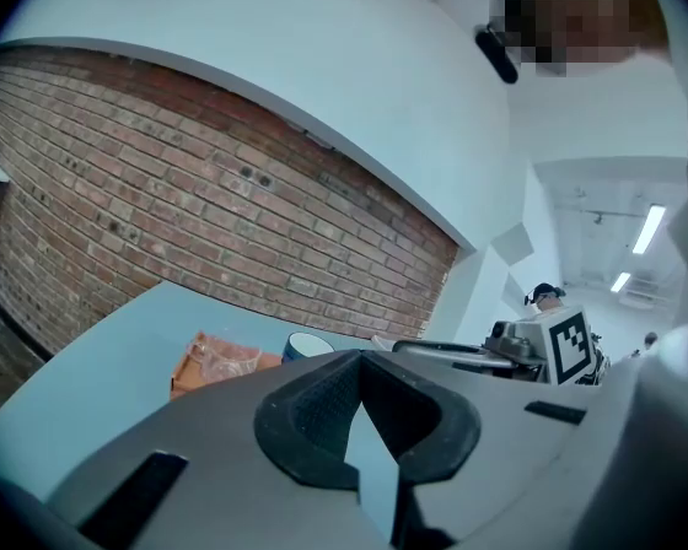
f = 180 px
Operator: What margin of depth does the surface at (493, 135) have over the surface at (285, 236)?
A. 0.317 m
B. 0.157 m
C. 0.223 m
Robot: B. 0.157 m
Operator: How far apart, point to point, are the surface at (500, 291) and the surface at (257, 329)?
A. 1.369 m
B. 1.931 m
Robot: A. 1.369 m
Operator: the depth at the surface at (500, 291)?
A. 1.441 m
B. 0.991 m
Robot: B. 0.991 m
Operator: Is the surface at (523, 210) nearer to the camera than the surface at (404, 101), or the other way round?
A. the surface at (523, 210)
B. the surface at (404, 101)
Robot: B. the surface at (404, 101)
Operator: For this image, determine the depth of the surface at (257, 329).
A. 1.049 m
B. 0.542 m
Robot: B. 0.542 m
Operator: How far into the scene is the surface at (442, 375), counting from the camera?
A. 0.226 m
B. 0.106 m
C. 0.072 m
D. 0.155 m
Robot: C. 0.072 m
